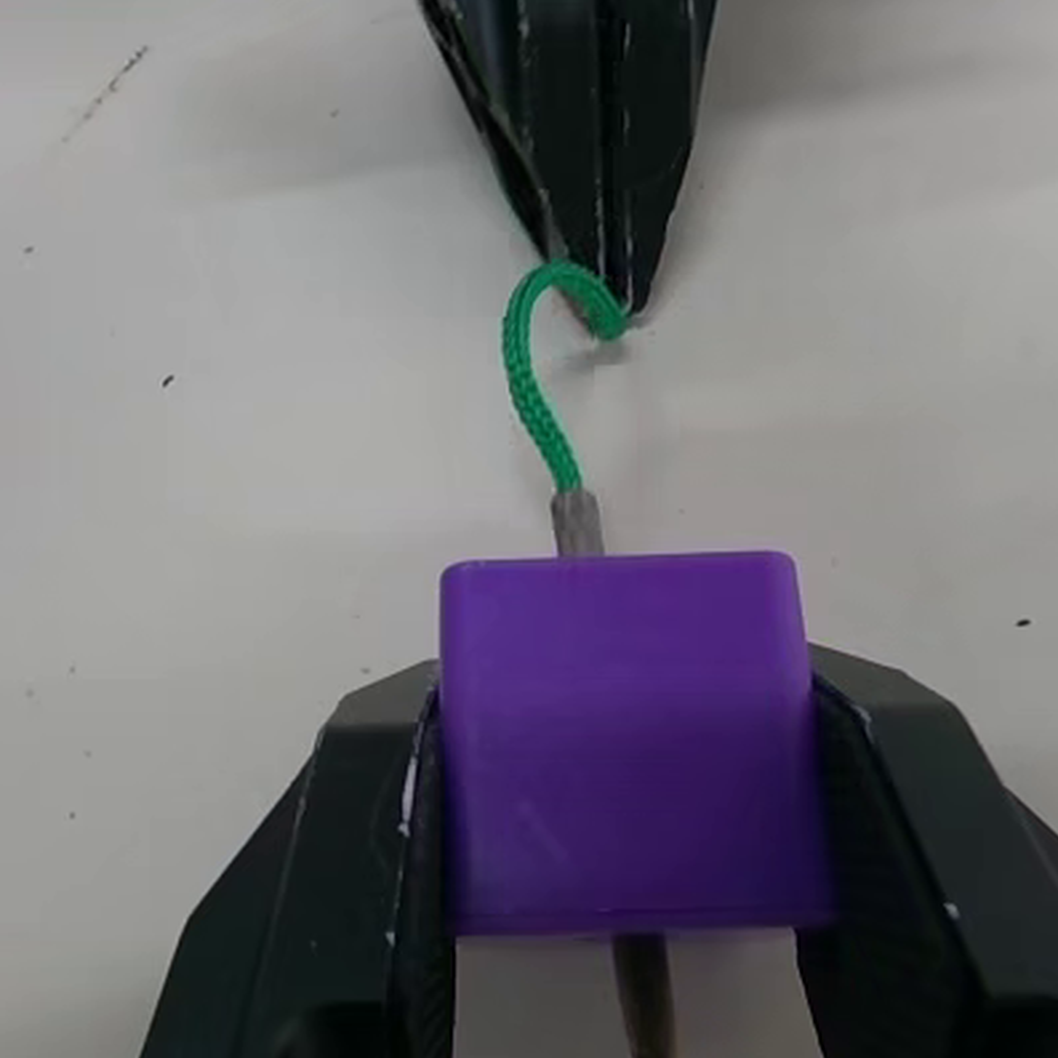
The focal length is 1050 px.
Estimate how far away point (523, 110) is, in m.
0.110
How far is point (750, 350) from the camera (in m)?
0.121
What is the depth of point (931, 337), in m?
0.119
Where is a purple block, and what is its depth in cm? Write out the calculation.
Pixel: (635, 744)
Edges: (442, 753), (817, 735)
Span in pixels = √((817 - 442)² + (753 - 735)²) = 375 px
Real span ≈ 2.9 cm
Depth = focal length × real span / span in pixels = 1050 × 2.9 / 375 = 8.1 cm
